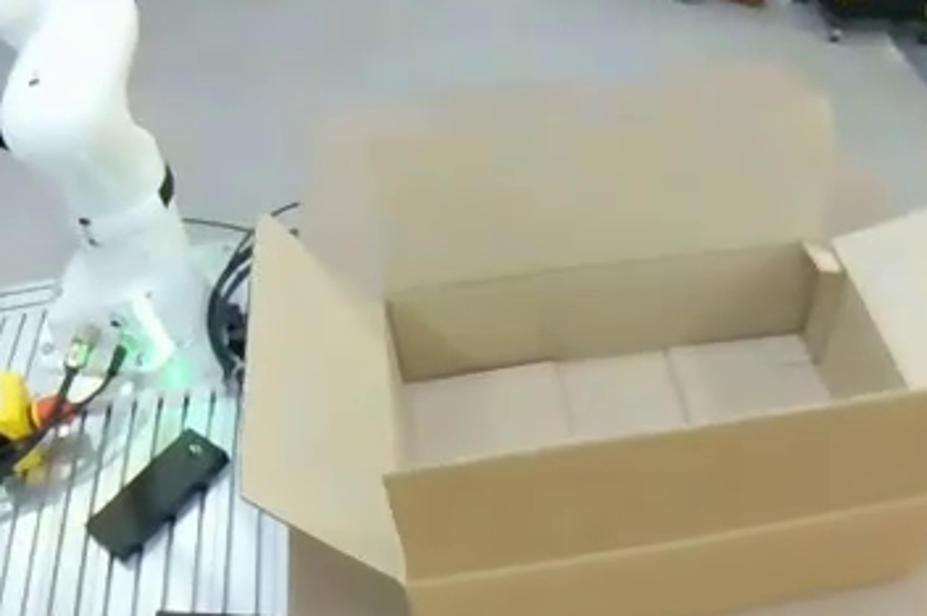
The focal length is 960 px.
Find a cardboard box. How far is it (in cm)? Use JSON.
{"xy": [620, 398], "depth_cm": 76.0}
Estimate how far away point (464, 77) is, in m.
2.686
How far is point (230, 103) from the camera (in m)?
2.633
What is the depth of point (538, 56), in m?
2.753
